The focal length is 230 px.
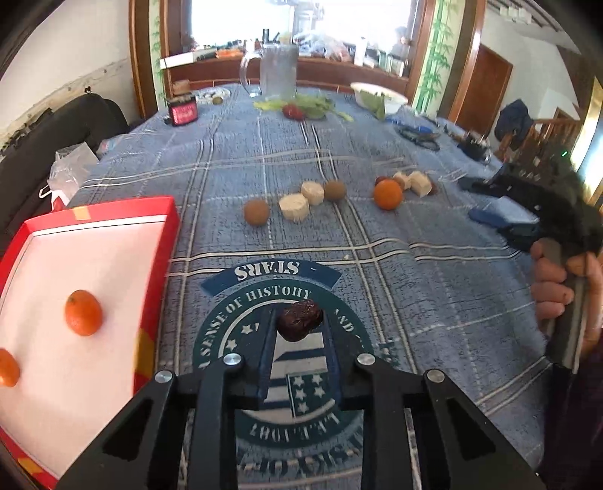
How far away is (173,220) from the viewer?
0.181m

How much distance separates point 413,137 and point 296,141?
0.868ft

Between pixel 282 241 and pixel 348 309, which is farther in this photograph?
pixel 282 241

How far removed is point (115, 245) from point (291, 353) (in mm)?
186

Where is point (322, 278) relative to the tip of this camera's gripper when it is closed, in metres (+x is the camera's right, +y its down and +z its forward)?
(0.018, -0.017, 0.047)

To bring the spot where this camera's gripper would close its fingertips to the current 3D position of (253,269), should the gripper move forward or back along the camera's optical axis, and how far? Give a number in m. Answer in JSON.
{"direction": "forward", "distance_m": 0.047}

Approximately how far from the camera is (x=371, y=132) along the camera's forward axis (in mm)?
372

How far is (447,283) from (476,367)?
0.275ft

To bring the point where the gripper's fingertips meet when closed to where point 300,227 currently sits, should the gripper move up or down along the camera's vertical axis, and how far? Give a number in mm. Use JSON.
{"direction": "up", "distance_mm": 59}

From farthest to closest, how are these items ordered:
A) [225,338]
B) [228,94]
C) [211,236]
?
[228,94] > [211,236] > [225,338]

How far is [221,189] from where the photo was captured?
0.233 meters

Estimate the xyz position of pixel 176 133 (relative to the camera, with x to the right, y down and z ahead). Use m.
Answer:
(-0.218, -0.216, 0.329)

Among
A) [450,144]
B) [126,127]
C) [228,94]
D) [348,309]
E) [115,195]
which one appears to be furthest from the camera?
[126,127]

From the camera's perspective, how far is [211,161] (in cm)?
26.8

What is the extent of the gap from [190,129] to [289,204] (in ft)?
0.940

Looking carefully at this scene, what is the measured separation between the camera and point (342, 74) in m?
0.746

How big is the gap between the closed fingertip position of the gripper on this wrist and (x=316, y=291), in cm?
4.2

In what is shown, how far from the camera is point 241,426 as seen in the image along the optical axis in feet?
0.350

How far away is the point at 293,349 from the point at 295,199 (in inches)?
5.18

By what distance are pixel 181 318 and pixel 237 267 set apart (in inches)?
2.32

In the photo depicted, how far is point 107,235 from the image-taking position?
0.571 ft

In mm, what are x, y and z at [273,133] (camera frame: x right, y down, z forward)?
(-39, -189, 326)

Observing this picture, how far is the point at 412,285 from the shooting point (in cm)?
17.6

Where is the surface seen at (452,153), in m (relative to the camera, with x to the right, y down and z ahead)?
(0.333, -0.221, 0.391)

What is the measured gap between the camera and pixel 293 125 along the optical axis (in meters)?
0.349

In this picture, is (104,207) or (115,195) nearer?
(104,207)

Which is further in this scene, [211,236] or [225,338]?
[211,236]
